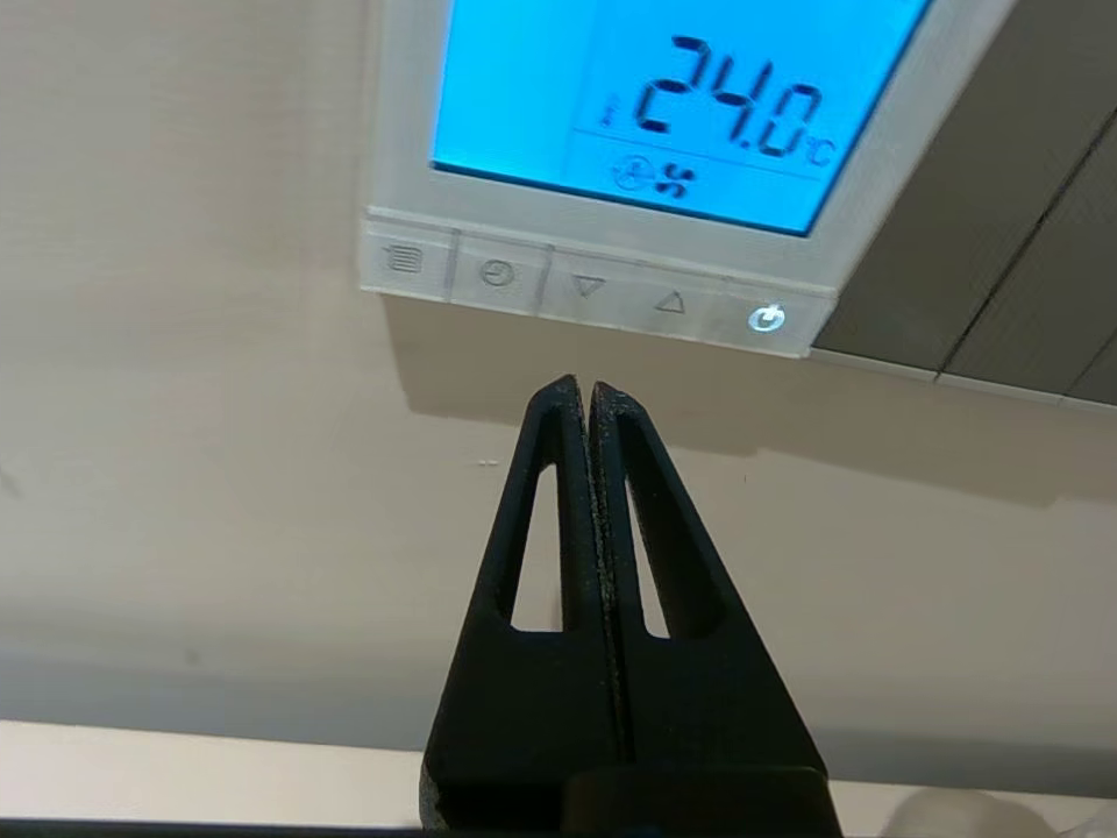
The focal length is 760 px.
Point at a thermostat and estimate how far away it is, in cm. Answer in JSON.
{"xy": [648, 153], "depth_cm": 11.8}
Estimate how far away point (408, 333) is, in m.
0.162
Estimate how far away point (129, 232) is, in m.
0.145
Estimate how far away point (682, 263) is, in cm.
13.1
